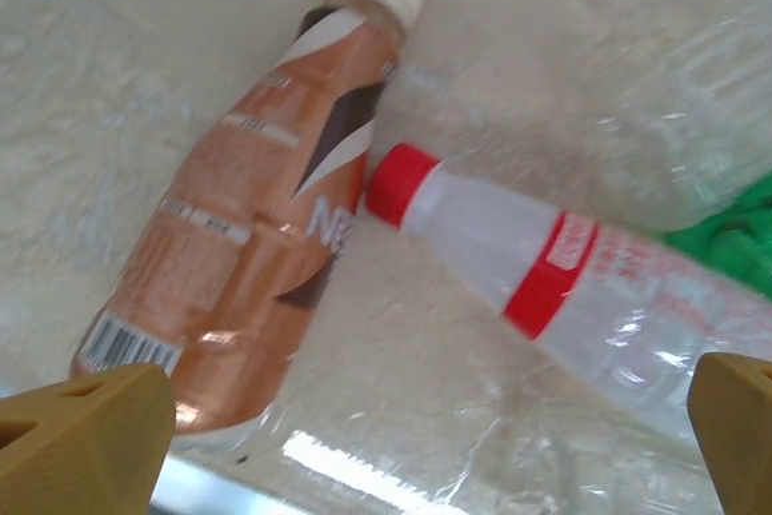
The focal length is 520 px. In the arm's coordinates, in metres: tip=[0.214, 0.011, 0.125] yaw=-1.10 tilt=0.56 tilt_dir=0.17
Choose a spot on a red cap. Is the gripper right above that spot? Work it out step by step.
Red cap: at (404, 168)
Spot straight below the gripper: (372, 299)
Error right in the image ≈ 0.008 m
Error up in the image ≈ 0.049 m
Image right, in the arm's axes = (cos(yaw), sin(yaw)) = (cos(-1.10), sin(-1.10)) = (0.454, -0.891)
Image up, in the arm's axes = (-sin(yaw), cos(yaw)) = (0.891, 0.454)
Move = error right · image right + error up · image up = 0.008 · (0.454, -0.891) + 0.049 · (0.891, 0.454) = (0.047, 0.015) m
New position = tip + move = (0.214, 0.011) + (0.047, 0.015) = (0.261, 0.026) m
Distance to move = √(0.047² + 0.015²) = 0.049 m
Lined up (within 0.02 m)? 0.049 ≥ 0.02, so no
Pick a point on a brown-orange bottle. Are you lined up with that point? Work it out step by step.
Brown-orange bottle: at (218, 294)
Spot straight below the gripper: (372, 299)
Error right in the image ≈ -0.046 m
Error up in the image ≈ 0.010 m
Image right, in the arm's axes = (cos(yaw), sin(yaw)) = (cos(-1.10), sin(-1.10)) = (0.454, -0.891)
Image up, in the arm's axes = (-sin(yaw), cos(yaw)) = (0.891, 0.454)
Move = error right · image right + error up · image up = -0.046 · (0.454, -0.891) + 0.010 · (0.891, 0.454) = (-0.012, 0.046) m
New position = tip + move = (0.214, 0.011) + (-0.012, 0.046) = (0.202, 0.057) m
Distance to move = √((-0.012)² + 0.046²) = 0.048 m
Lined up (within 0.02 m)? 0.048 ≥ 0.02, so no
